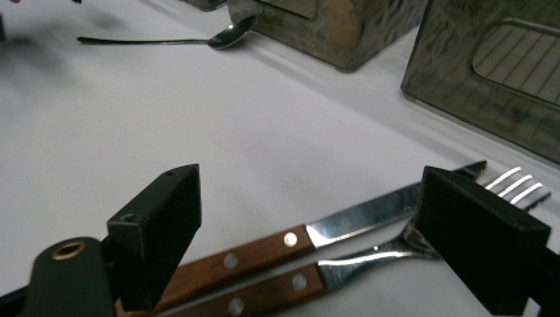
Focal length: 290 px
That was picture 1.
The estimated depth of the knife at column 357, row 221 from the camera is 13.8 cm.
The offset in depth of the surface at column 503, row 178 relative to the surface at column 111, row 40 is -13.1 cm.
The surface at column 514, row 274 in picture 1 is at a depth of 6.2 cm.
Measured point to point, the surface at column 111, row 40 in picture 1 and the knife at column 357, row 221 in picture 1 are 29.0 cm apart.
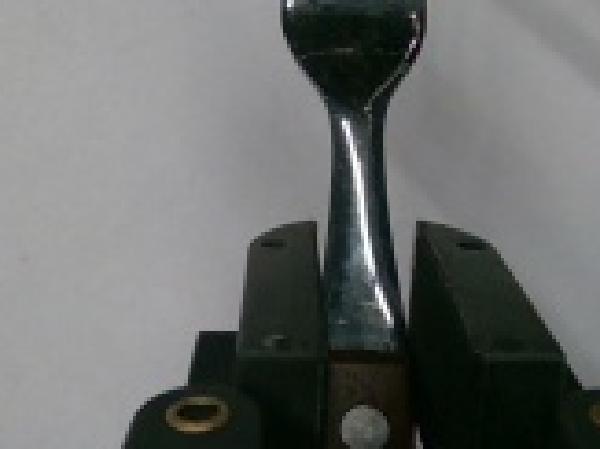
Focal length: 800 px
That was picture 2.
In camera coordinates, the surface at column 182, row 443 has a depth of 6.5 cm.
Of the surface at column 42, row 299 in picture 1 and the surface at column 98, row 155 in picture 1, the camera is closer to the surface at column 42, row 299 in picture 1.
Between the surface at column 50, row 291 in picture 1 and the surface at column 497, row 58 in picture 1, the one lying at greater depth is the surface at column 497, row 58 in picture 1.
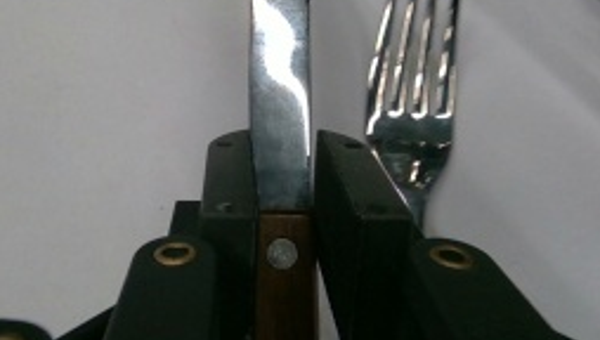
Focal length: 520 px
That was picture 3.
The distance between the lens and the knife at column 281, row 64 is 9.7 cm.
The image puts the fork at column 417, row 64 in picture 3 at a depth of 15.6 cm.
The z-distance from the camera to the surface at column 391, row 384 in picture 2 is 8.8 cm.
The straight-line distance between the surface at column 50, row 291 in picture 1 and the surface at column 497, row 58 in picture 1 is 19.0 cm.
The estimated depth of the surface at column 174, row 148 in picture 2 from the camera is 16.9 cm.
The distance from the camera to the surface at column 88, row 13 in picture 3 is 15.9 cm.
